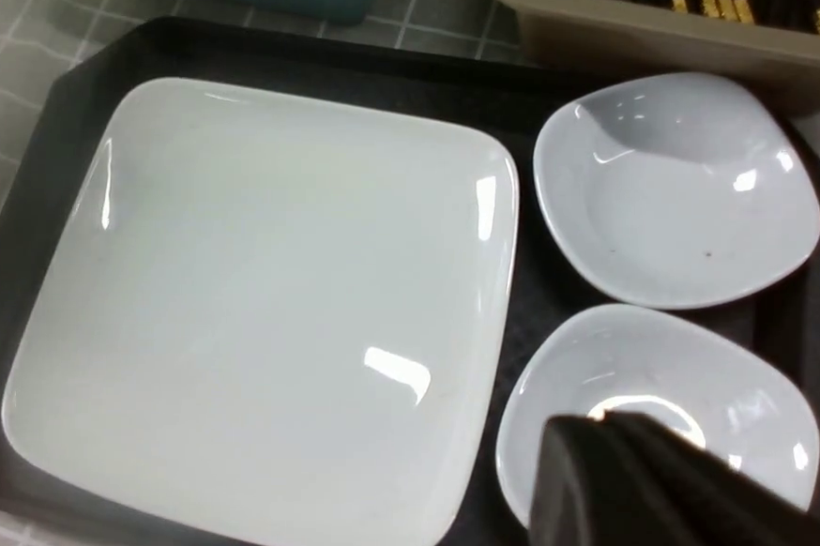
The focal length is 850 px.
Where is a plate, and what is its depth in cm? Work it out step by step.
Pixel: (248, 389)
Edge pixels: (48, 269), (495, 364)
Span in the image = √((495 − 48)² + (364 − 269)²) = 457 px
Actual span ≈ 24.2 cm
Distance = focal length × actual span ÷ span in the image = 850 × 24.2 ÷ 457 = 45.0 cm
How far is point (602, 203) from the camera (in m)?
0.458
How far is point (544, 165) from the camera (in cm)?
44.2
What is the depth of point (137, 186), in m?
0.488
